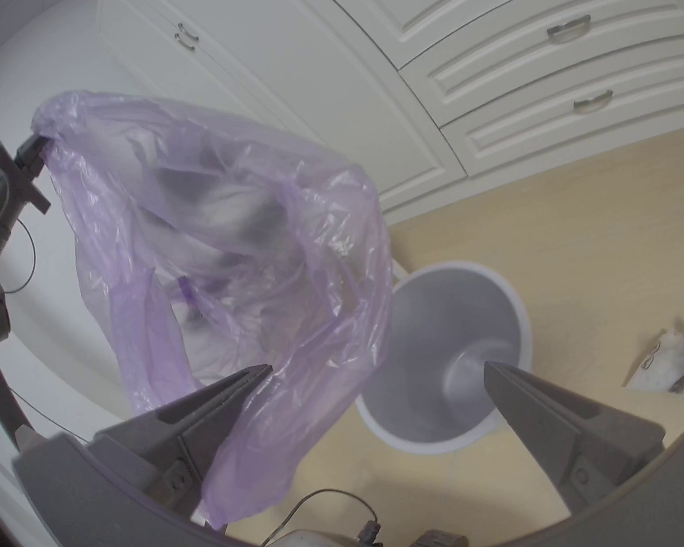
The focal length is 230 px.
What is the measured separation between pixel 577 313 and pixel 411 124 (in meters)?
0.591

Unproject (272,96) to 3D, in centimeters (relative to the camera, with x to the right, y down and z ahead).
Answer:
(-23.7, -54.5, 59.5)

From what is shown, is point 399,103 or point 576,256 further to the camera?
point 399,103

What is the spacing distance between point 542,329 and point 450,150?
0.513 m

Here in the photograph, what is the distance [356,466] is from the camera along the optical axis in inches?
17.70

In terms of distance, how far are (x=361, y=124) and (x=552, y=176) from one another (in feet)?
1.869

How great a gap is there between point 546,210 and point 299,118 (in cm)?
75.9

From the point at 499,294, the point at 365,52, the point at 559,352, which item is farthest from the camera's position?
the point at 365,52

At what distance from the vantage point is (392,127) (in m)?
0.560

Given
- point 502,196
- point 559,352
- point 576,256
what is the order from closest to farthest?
point 559,352 < point 576,256 < point 502,196

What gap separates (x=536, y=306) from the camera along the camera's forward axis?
0.349 meters

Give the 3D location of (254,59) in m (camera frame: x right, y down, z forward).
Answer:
(-0.284, -0.614, 0.496)

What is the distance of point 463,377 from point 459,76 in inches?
25.88

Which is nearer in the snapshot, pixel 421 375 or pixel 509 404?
pixel 509 404

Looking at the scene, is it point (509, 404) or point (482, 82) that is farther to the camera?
point (482, 82)

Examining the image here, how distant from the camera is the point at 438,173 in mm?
627

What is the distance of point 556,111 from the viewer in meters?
0.314

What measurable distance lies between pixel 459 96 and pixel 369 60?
9.42 inches

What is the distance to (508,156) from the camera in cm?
47.6

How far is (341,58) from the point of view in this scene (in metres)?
0.435

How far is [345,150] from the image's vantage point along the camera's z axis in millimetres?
690

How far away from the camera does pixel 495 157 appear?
0.498 metres

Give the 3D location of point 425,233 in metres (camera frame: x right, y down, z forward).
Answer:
(0.283, -0.133, 0.736)
